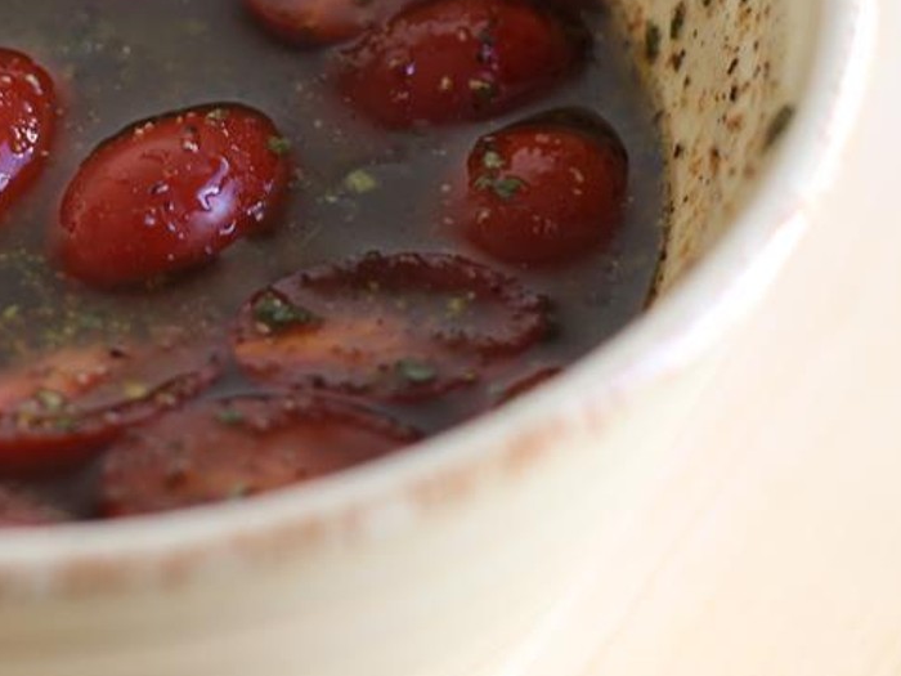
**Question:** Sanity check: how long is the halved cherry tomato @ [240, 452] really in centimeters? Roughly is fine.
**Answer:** About 3 cm, I think.

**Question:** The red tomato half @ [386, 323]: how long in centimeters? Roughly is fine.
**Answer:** I'd guess 3 cm.

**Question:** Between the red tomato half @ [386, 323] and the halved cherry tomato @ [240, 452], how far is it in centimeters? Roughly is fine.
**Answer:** Close to 3 cm.

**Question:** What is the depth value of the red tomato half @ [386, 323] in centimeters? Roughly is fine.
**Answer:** About 35 cm.

